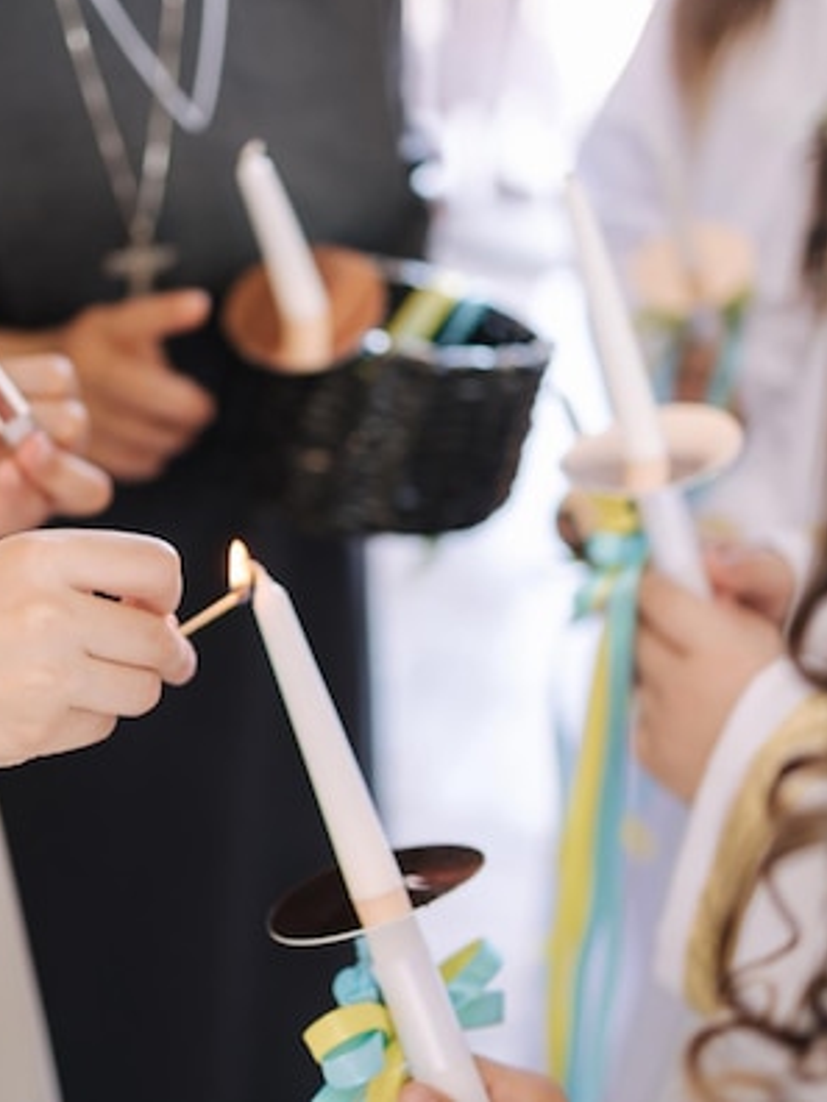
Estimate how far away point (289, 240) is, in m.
1.210
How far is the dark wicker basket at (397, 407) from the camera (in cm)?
115.8
